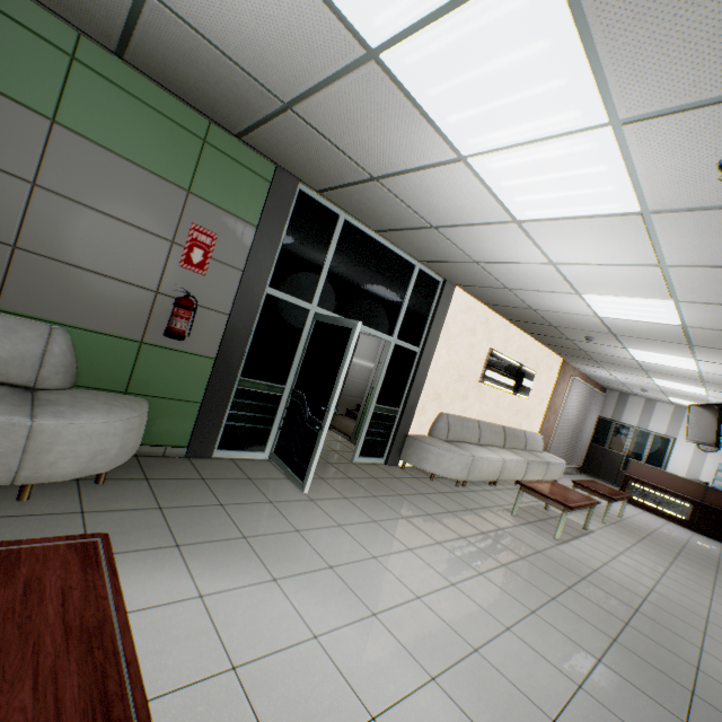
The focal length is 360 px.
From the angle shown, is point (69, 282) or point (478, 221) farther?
point (478, 221)

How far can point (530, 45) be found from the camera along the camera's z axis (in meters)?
1.73

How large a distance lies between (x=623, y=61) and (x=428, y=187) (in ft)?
5.82

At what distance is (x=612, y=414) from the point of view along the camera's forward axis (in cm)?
1341

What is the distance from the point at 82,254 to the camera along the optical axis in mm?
3016

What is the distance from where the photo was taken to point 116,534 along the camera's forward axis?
94.5 inches

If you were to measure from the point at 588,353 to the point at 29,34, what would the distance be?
980 cm

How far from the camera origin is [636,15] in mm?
1473

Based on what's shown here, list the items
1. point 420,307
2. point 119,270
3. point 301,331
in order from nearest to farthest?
point 119,270 < point 301,331 < point 420,307

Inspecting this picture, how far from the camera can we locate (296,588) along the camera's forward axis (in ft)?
7.98

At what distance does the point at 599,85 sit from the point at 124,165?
3457 mm

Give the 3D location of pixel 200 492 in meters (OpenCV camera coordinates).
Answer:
(-1.46, 1.19, 3.28)

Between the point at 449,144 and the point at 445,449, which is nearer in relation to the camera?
the point at 449,144

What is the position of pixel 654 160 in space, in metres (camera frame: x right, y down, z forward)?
(1.78, -1.21, 2.18)

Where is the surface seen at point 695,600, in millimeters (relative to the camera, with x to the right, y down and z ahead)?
(4162, 2983, 4492)

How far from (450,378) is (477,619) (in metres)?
4.50

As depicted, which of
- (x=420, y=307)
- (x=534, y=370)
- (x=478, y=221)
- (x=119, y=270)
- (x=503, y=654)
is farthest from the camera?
(x=534, y=370)

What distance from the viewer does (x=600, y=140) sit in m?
2.16

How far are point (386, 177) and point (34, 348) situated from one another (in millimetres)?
3244

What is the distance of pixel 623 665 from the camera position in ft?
9.00

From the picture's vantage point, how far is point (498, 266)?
4.73m

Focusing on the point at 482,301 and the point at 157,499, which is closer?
the point at 157,499

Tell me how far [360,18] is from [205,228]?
92.0 inches
